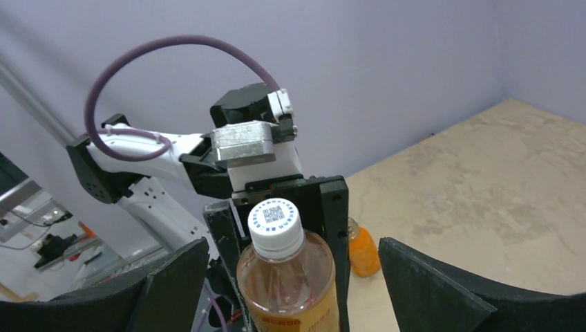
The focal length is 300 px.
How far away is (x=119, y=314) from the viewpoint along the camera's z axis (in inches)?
2.72

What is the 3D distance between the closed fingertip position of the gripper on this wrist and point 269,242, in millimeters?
25

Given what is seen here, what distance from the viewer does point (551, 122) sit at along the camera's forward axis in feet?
2.153

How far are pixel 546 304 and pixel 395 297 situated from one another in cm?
7.7

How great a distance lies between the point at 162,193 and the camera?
0.532m

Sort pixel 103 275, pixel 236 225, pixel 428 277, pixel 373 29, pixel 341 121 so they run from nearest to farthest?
pixel 428 277 < pixel 236 225 < pixel 373 29 < pixel 341 121 < pixel 103 275

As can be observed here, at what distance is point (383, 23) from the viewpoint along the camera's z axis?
695 millimetres

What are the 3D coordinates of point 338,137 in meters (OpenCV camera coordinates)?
(0.111, -0.086, 0.820)

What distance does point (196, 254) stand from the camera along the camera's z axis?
12.3cm

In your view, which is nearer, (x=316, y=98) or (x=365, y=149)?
(x=316, y=98)

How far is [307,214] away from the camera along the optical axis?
0.257 metres

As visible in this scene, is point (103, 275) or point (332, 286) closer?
point (332, 286)

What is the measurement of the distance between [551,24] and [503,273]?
501mm

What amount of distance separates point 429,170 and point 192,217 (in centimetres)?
54.3

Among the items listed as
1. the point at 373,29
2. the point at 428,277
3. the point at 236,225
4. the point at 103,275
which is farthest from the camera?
the point at 103,275

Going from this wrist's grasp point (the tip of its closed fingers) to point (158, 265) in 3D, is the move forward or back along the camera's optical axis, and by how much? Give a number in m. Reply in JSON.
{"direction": "back", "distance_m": 0.049}

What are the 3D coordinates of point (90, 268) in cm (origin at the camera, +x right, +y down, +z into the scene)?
(-85.1, 40.3, 121.6)

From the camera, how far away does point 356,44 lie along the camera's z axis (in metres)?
0.711

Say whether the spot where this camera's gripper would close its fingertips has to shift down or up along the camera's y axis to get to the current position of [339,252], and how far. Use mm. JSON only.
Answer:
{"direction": "down", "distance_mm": 31}

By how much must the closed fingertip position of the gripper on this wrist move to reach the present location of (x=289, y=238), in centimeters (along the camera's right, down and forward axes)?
(-0.3, 0.2, 2.1)

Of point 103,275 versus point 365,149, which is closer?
point 365,149

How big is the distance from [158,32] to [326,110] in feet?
1.404

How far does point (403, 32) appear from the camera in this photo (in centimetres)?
71.0

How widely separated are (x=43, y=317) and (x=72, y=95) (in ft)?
2.745

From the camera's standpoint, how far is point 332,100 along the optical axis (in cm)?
77.0

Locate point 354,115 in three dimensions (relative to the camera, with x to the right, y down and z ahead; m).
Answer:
(0.148, -0.144, 0.794)

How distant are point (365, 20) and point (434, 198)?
0.430m
